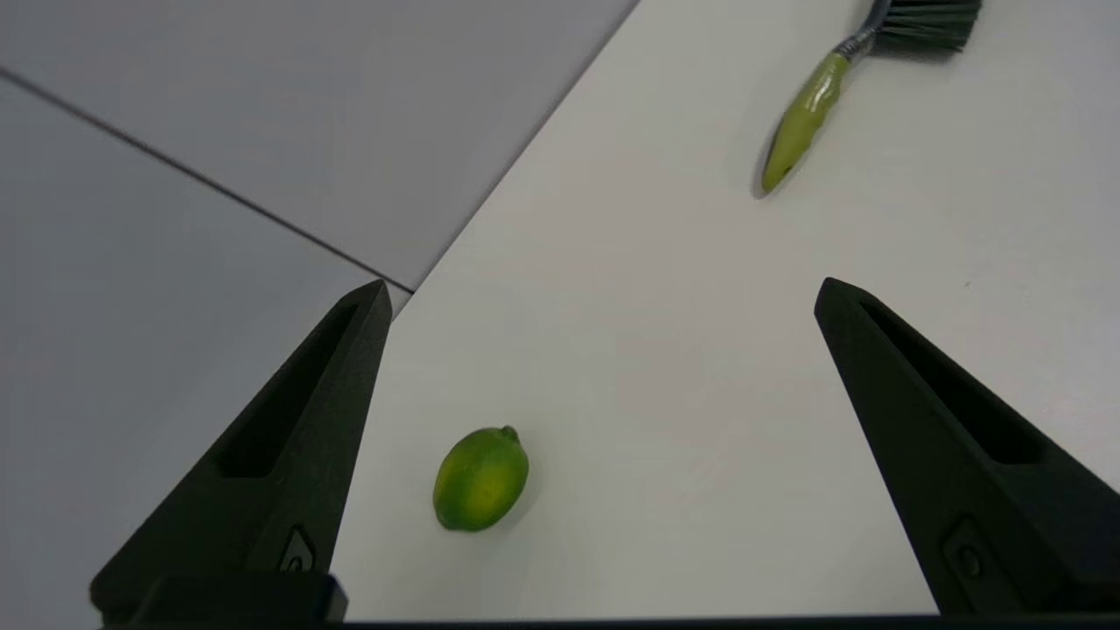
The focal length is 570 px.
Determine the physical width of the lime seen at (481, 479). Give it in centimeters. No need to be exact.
8 centimeters.

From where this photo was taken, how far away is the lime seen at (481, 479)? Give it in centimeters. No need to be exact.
42 centimeters.

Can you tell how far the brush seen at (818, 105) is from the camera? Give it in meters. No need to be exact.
0.43 meters.

